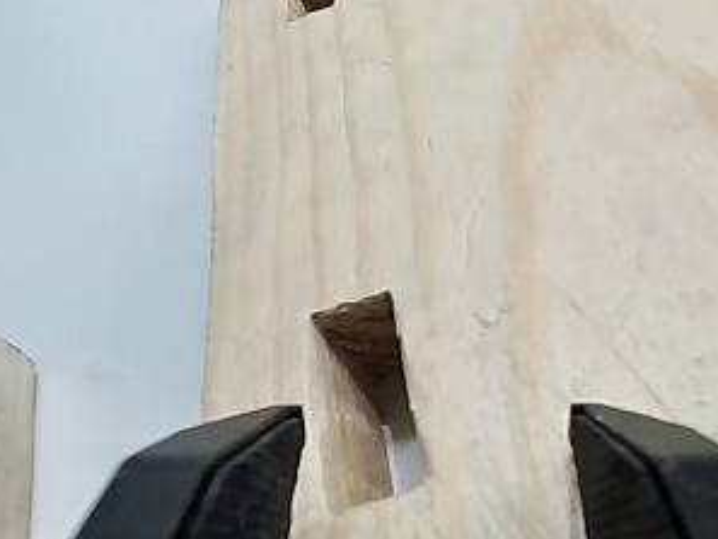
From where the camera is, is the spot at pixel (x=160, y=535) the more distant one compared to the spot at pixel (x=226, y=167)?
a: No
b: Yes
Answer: a: No
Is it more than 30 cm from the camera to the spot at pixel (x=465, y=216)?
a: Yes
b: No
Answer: b: No
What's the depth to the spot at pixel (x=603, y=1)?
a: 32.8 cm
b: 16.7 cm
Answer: b: 16.7 cm
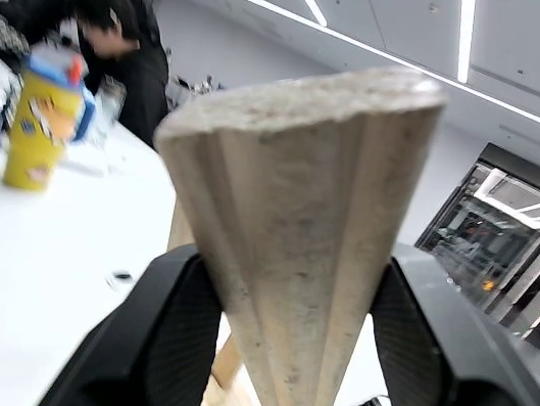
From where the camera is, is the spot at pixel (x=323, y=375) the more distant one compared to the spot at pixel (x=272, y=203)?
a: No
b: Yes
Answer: b: Yes
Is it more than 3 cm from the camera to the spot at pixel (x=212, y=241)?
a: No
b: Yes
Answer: b: Yes
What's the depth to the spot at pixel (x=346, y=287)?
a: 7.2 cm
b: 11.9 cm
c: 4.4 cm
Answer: a: 7.2 cm
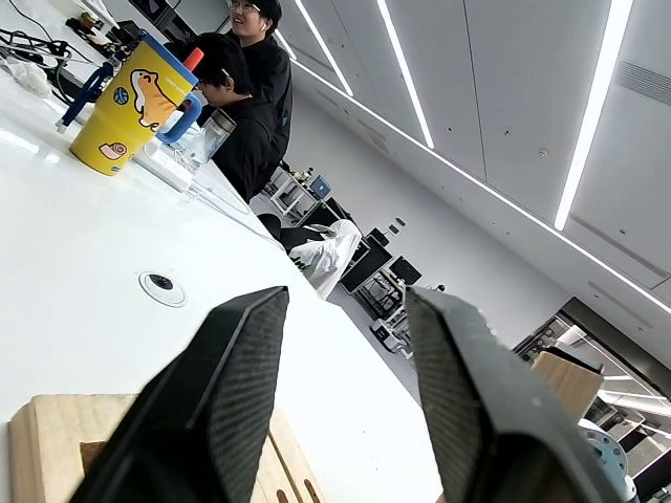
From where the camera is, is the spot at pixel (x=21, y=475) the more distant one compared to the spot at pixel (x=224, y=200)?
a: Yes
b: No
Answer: b: No
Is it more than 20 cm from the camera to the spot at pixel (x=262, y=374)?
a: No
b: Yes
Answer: a: No
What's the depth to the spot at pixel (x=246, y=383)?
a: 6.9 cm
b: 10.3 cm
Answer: a: 6.9 cm
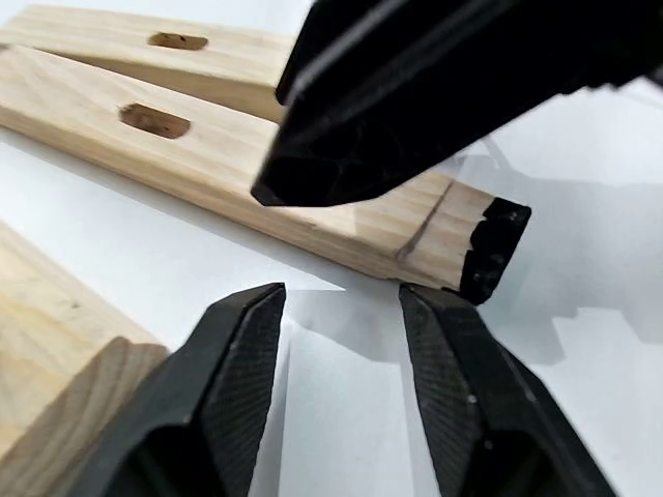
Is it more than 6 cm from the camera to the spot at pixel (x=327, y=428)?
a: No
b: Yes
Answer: b: Yes
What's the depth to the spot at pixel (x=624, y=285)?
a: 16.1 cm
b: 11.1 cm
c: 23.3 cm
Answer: b: 11.1 cm
